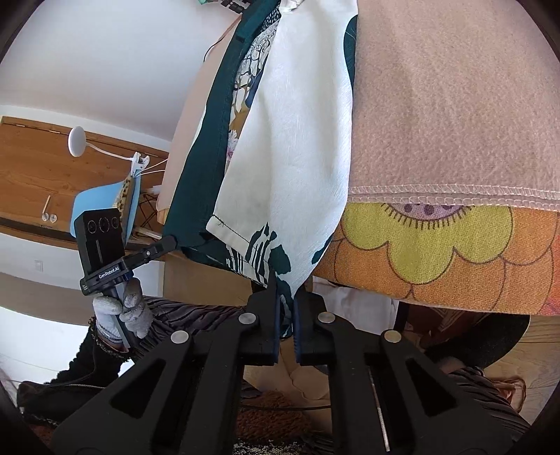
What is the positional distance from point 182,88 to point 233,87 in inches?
36.91

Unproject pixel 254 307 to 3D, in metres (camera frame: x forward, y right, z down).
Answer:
(0.090, -0.010, 0.036)

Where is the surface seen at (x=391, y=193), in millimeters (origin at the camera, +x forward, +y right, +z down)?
(95, 56, -15)

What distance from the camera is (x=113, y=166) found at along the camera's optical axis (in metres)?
1.184

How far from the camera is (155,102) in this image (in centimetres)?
98.5

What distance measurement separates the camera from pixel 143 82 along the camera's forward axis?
0.793 meters

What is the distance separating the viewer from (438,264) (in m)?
0.073

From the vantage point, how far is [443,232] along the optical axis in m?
0.074

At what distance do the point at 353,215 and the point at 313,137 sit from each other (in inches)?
1.93

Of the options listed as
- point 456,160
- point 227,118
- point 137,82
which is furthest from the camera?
point 137,82

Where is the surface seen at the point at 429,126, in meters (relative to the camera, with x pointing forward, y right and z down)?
(0.079, 0.075, -0.048)

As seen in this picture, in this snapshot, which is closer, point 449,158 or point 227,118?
point 449,158

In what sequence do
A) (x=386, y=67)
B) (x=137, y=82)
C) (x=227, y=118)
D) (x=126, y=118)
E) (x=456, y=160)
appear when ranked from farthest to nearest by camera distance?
1. (x=126, y=118)
2. (x=137, y=82)
3. (x=227, y=118)
4. (x=386, y=67)
5. (x=456, y=160)

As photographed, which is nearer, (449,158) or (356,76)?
(449,158)

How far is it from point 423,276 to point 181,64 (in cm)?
109.8

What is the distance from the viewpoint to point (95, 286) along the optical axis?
0.459 ft

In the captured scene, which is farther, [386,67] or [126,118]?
[126,118]

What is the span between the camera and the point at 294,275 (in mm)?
105

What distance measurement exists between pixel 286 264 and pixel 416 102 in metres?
0.112

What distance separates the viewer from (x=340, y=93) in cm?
10.4

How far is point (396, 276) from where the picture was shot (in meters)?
0.088

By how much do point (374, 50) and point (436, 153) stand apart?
0.087 m

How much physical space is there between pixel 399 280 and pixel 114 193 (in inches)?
47.30
